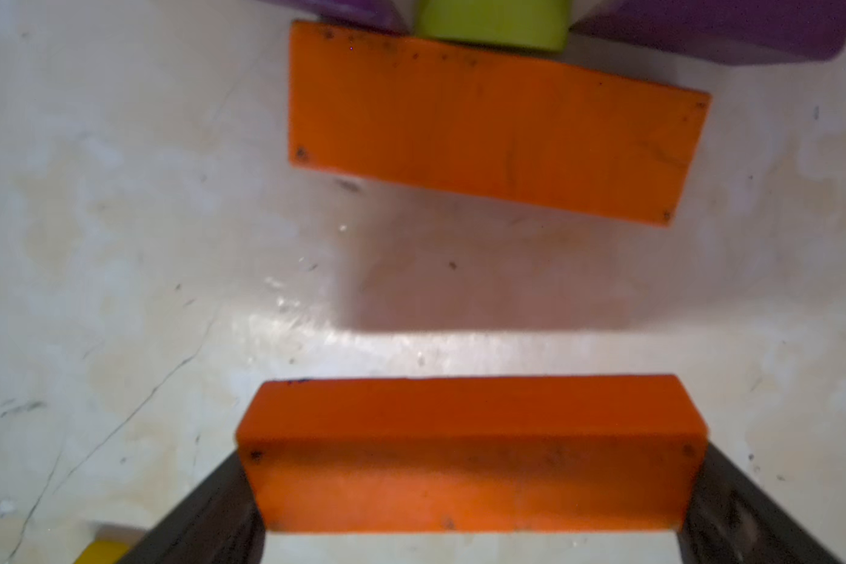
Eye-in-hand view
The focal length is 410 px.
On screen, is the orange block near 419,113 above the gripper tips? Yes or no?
yes
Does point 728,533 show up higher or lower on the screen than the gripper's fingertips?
lower
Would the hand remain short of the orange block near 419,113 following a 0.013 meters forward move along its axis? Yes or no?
yes
